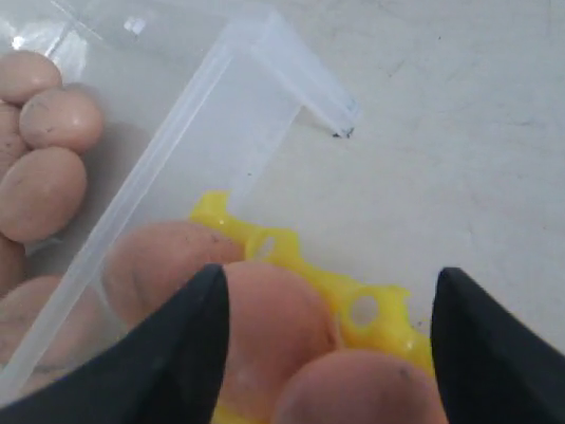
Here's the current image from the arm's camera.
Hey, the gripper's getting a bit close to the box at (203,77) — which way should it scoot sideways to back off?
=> Right.
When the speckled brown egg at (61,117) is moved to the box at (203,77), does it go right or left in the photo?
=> Right.
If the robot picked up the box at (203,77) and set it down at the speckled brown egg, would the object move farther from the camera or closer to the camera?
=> Farther.
